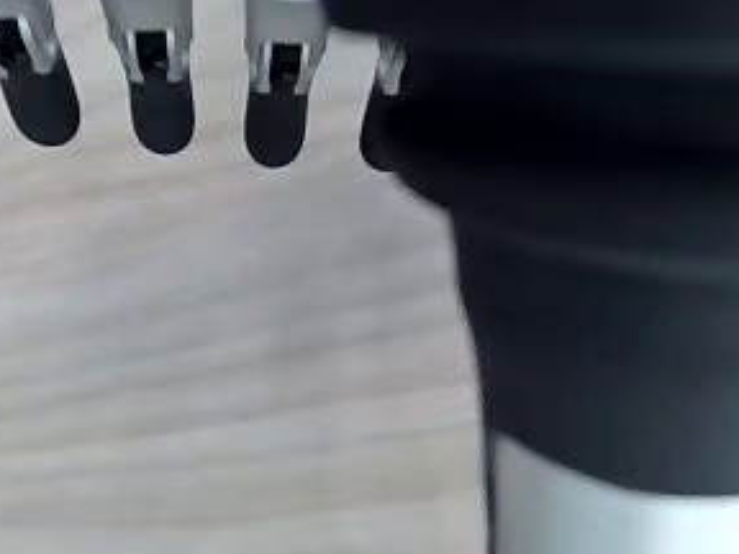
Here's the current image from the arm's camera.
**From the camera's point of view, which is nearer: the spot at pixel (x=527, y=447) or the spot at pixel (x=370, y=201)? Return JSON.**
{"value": "spot at pixel (x=527, y=447)"}

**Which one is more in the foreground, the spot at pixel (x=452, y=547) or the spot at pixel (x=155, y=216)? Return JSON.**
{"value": "spot at pixel (x=452, y=547)"}

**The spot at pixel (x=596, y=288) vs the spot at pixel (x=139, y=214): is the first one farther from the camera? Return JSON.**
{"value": false}

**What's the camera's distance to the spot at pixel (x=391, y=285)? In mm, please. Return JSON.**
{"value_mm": 209}

